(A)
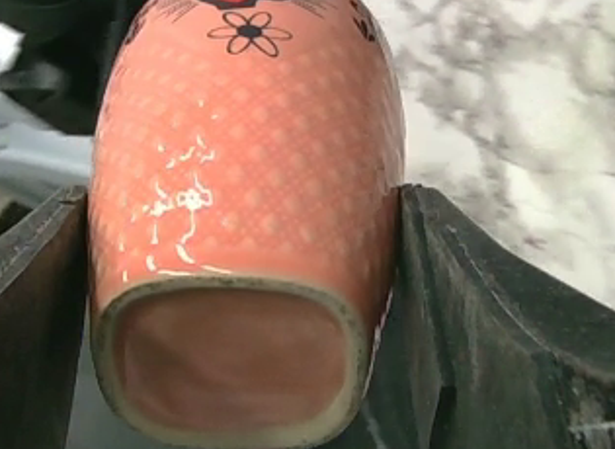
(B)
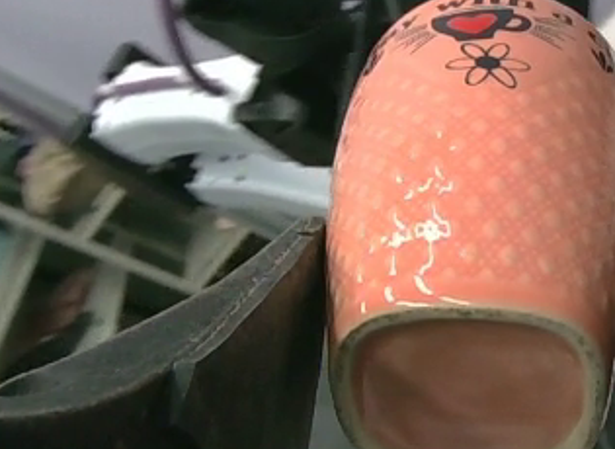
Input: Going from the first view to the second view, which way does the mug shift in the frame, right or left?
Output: right
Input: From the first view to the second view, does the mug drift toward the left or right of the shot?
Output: right
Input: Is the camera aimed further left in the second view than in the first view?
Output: yes
